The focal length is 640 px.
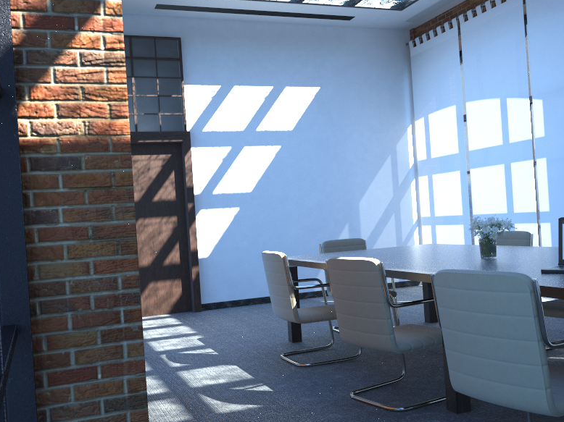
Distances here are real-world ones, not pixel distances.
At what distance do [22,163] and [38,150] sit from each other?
70mm

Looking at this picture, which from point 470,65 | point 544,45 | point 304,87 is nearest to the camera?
point 544,45

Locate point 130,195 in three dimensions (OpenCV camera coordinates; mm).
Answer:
(-583, -61, 2498)

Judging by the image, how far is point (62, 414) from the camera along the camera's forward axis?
2.39m

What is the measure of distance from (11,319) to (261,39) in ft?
24.6

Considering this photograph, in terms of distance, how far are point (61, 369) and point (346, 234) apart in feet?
24.2

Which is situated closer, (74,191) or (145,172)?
(74,191)

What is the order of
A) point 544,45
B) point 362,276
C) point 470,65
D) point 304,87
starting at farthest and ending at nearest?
point 304,87
point 470,65
point 544,45
point 362,276

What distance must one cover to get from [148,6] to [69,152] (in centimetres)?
640

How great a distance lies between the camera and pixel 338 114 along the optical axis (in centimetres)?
957

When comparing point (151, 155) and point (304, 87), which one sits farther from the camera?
point (304, 87)

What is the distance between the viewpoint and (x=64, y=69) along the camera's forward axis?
243cm

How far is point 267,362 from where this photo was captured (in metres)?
5.32

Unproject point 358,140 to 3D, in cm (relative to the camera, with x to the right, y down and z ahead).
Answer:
(115, -107, 966)

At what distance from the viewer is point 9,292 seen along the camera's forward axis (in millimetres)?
2264

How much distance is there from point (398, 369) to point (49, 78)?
3.38m

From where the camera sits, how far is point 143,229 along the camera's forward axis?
8.57 metres

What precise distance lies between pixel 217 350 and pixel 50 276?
373 cm

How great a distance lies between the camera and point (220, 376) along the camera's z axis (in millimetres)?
4964

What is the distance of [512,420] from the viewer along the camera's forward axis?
11.4 ft

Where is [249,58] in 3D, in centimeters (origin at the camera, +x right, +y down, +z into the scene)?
(-46, -216, 910)

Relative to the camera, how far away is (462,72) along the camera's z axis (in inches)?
379

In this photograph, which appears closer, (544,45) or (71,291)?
(71,291)
